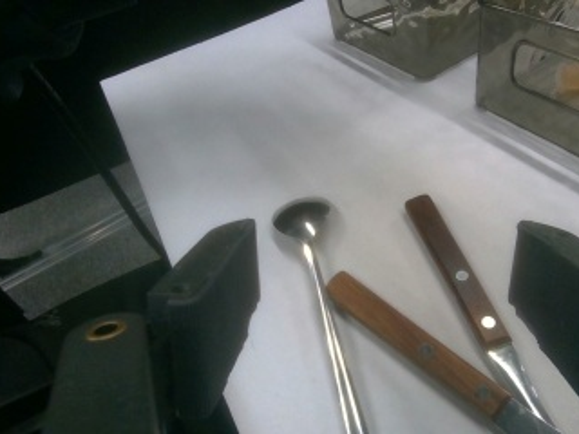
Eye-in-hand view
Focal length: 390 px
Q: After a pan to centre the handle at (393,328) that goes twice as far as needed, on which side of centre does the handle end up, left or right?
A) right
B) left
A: B
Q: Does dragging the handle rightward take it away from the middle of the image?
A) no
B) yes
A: B
